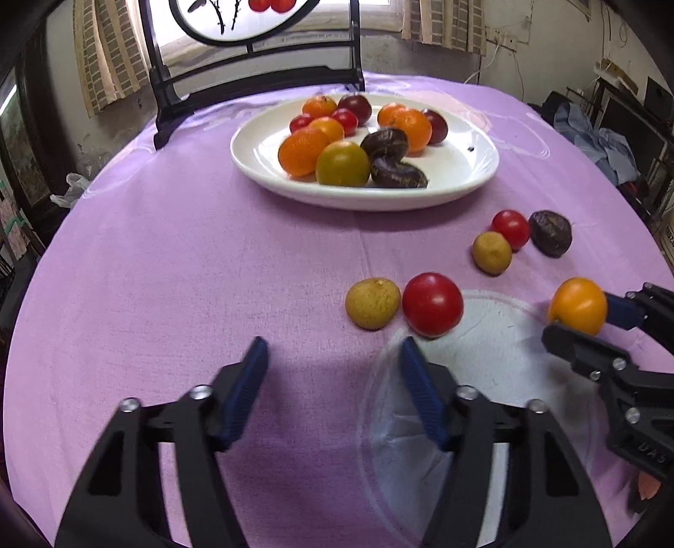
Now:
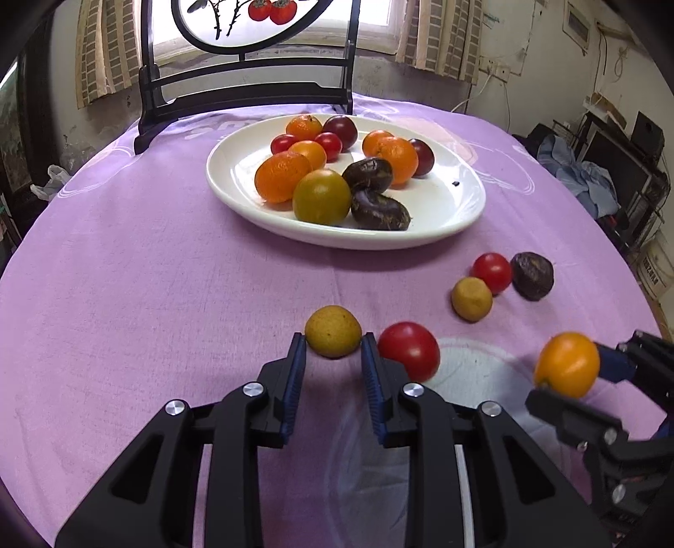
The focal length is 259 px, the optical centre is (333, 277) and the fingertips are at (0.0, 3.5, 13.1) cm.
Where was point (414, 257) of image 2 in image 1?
[434, 216]
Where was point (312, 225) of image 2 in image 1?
[336, 189]
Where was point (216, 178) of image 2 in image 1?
[241, 159]
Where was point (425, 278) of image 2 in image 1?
[445, 234]
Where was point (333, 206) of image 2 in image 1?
[354, 173]
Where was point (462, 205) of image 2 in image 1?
[477, 166]
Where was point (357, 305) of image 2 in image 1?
[383, 262]
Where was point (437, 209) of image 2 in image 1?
[453, 172]
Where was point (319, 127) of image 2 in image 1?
[334, 106]
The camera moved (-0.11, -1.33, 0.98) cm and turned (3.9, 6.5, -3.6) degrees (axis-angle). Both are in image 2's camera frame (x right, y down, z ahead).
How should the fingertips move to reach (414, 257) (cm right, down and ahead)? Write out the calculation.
In image 1: (434, 216)
Lens distortion: too large to triangulate
Depth by eye ≈ 17.7 cm
Right of the camera ≈ 5.8 cm
Down from the camera ≈ -1.4 cm
From the fingertips = (right, down, depth) - fingertips = (5.8, -1.4, 17.7) - (0.0, 3.5, 13.1) = (5.8, -4.9, 4.6) cm
Between the fingers? no
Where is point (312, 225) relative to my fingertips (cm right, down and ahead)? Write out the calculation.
In image 1: (336, 189)
Lens distortion: too large to triangulate
Depth by eye ≈ 13.5 cm
Right of the camera = (x - centre x) × depth / focal length = (312 - 333) × 13.5 / 259 = -1.1 cm
Down from the camera = (y - centre y) × depth / focal length = (225 - 277) × 13.5 / 259 = -2.7 cm
From the fingertips = (right, down, depth) - fingertips = (-1.1, -2.7, 13.5) - (0.0, 3.5, 13.1) = (-1.1, -6.2, 0.4) cm
Between the fingers? no
